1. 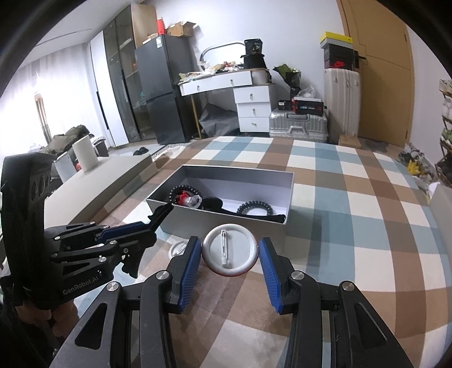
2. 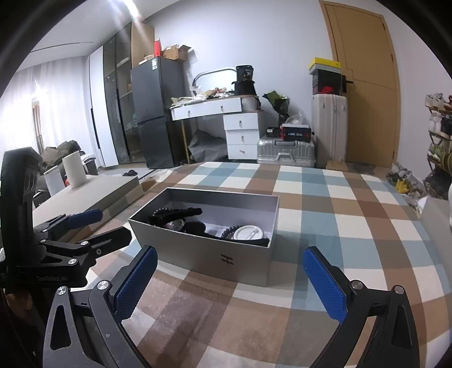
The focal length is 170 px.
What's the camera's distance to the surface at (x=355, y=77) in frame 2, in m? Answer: around 1.225 metres
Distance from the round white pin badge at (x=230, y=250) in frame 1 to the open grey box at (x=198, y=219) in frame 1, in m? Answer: around 0.087 metres
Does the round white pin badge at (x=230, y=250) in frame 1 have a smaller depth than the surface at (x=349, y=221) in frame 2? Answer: yes
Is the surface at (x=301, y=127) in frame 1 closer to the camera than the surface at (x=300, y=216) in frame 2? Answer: no
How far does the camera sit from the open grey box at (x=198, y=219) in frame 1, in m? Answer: around 0.199 metres
